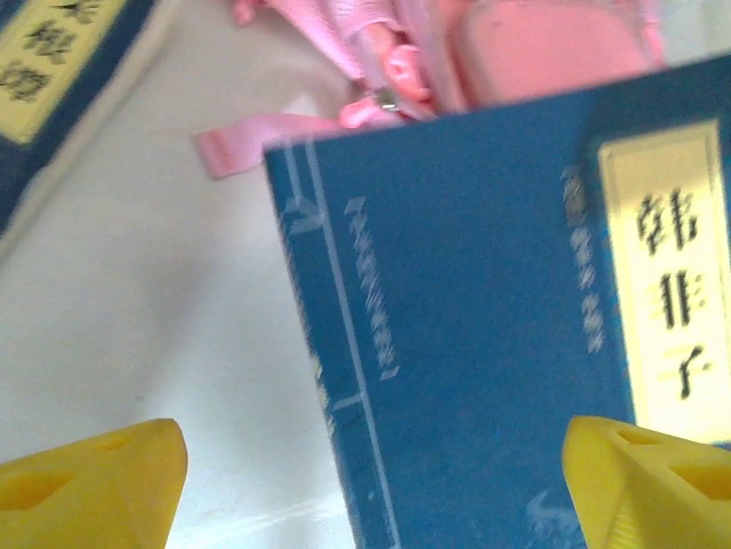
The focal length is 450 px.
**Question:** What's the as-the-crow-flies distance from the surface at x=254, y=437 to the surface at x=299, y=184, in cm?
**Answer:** 16.7 cm

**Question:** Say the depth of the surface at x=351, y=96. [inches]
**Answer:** 11.4 in

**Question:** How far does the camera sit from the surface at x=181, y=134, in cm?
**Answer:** 23.3 cm

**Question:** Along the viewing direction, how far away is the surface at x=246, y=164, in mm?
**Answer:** 246 mm

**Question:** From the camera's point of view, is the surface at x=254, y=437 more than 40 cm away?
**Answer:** no

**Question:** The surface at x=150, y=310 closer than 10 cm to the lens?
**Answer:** no

